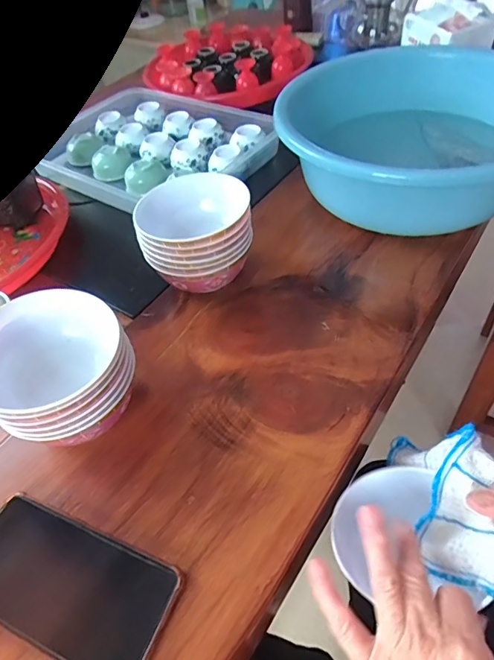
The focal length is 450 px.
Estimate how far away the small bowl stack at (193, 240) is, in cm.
46.7
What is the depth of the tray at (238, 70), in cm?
85.9
